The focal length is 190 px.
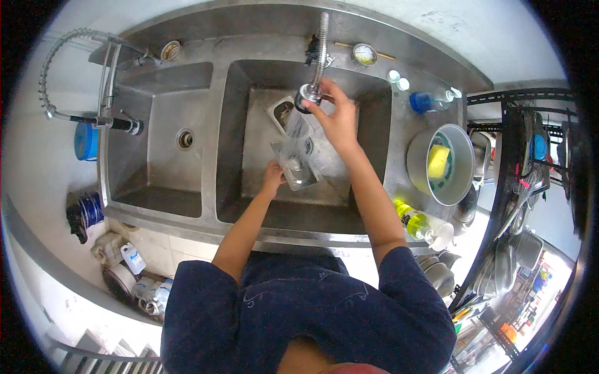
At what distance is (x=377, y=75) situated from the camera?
47.6 cm

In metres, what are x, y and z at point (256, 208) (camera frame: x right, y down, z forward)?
(-0.092, 0.044, 0.472)

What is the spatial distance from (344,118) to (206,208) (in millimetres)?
471

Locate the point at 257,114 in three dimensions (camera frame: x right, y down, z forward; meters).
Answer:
(-0.155, -0.331, 0.783)

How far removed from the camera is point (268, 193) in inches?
20.60

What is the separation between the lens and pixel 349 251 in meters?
0.576

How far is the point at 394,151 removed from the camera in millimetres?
527

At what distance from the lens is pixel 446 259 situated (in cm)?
77.1

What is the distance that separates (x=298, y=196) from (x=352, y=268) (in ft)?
1.363

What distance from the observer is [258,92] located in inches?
29.22

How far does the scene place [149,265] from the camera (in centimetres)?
156.5

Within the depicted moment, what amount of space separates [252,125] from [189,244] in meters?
1.265

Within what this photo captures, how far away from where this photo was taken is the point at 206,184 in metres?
0.535

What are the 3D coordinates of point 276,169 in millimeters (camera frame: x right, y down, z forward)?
(-50, -63, 576)

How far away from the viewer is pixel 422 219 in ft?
1.471

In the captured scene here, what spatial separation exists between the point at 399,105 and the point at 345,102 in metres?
0.351
